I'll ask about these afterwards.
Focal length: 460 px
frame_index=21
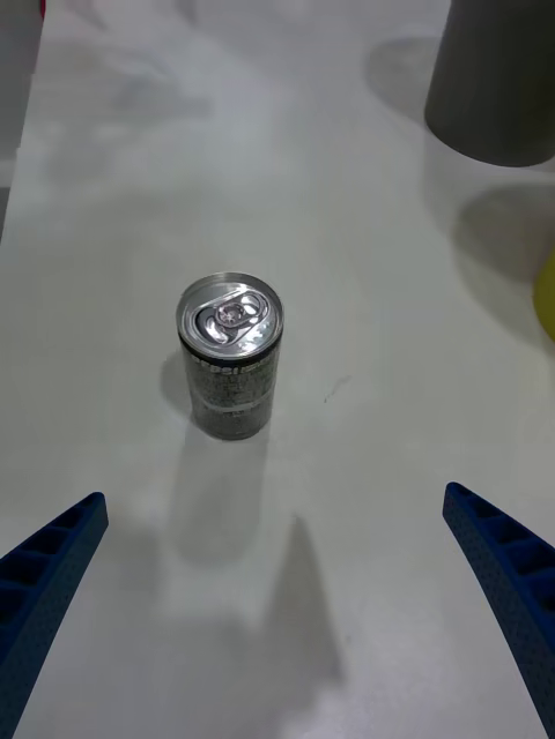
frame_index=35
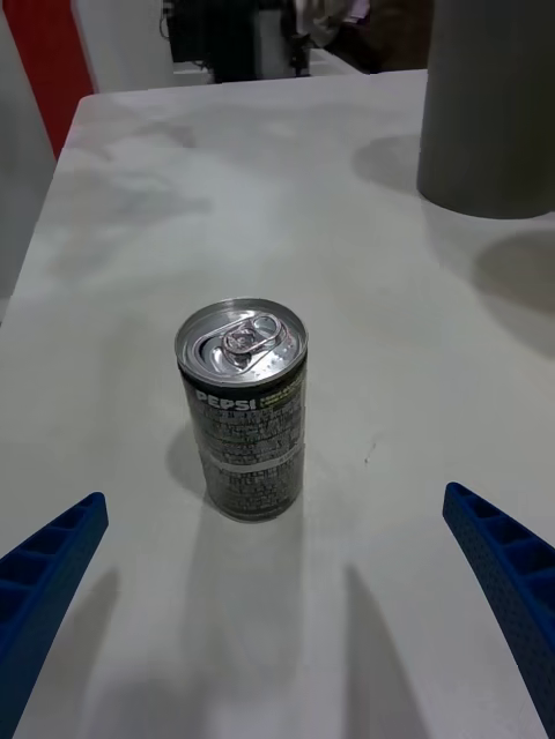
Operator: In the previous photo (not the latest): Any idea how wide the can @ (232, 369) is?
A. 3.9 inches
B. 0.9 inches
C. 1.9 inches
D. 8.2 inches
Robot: C
